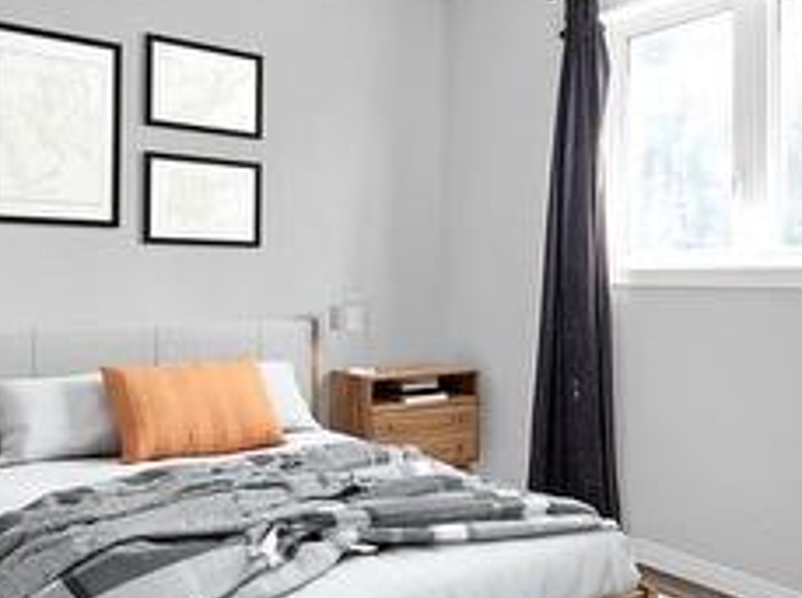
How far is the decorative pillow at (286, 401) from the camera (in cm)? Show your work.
Opposite edges: (271, 360), (303, 432)
True span ≈ 34.7 cm
Span in the image = sqrt((303 - 271)^2 + (432 - 360)^2) = 79 px
Focal length ≈ 780 px
Distance = focal length * true span / span in the image = 780 * 34.7 / 79 = 342.6 cm
